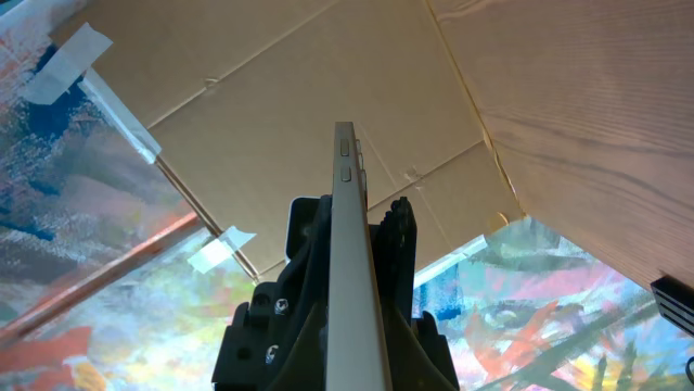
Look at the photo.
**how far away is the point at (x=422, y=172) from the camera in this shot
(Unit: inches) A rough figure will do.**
30 in

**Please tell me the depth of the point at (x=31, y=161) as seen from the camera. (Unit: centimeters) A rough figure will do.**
67 cm

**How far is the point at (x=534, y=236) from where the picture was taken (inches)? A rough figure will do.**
33 in

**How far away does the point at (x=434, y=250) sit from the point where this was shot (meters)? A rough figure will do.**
0.83 m

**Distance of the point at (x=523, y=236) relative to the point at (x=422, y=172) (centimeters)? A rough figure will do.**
32 cm

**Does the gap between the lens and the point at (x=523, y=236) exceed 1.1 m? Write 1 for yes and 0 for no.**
0

